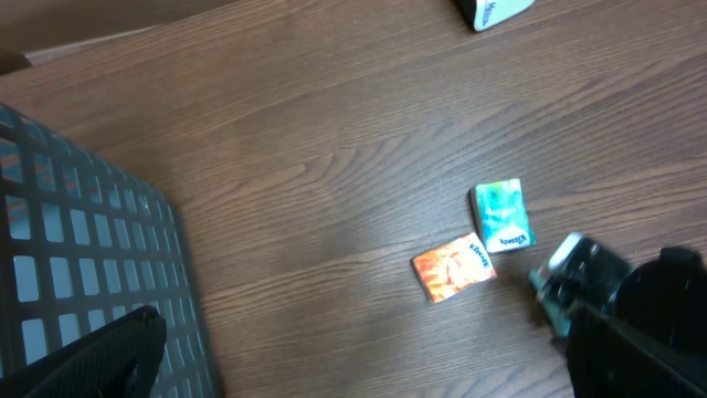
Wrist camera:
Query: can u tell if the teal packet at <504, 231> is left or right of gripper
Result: The teal packet at <504, 231>? right.
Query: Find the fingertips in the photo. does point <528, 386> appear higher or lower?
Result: Point <528, 386> is lower in the photo.
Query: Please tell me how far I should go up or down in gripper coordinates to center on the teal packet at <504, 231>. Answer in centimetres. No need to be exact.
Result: Go 12 cm down.
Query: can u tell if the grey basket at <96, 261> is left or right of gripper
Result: The grey basket at <96, 261>? left.
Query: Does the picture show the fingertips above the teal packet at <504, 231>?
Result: No.
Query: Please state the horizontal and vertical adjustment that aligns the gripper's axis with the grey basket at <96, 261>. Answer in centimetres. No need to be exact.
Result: Go 18 cm left and 8 cm down.
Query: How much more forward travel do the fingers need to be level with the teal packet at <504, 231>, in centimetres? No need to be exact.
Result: Around 25 cm forward.
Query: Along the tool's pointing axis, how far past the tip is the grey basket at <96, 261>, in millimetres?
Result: Close to 138 mm.
